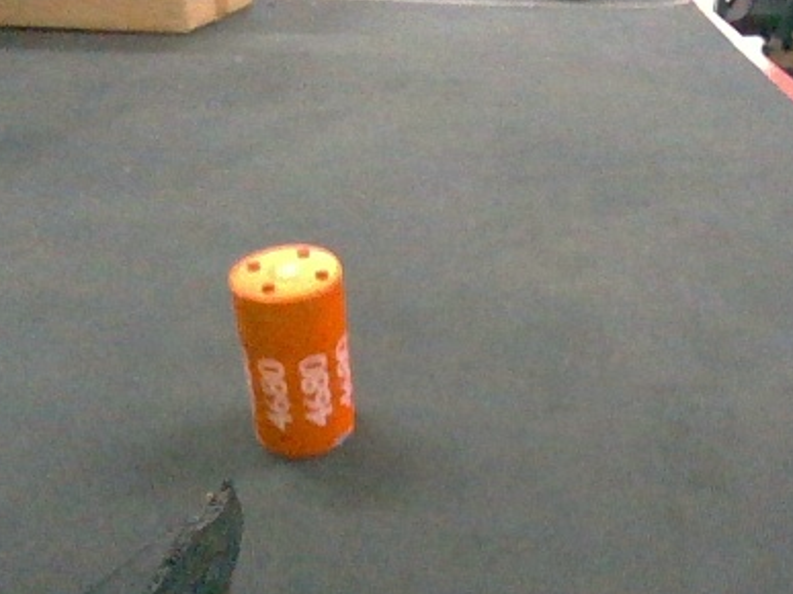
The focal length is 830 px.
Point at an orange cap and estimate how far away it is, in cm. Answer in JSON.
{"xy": [294, 349], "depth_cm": 32.8}
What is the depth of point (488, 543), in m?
0.319
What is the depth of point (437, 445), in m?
0.368
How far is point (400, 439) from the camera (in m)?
0.370
